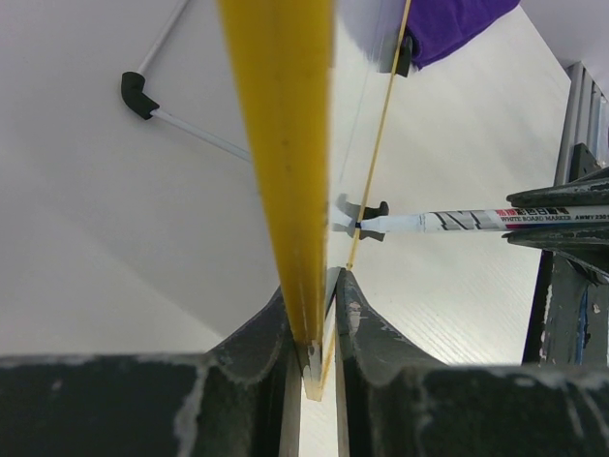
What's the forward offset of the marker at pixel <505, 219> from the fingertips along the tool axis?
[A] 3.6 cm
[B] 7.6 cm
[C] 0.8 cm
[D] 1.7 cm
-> A
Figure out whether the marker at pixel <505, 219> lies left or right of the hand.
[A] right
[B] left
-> A
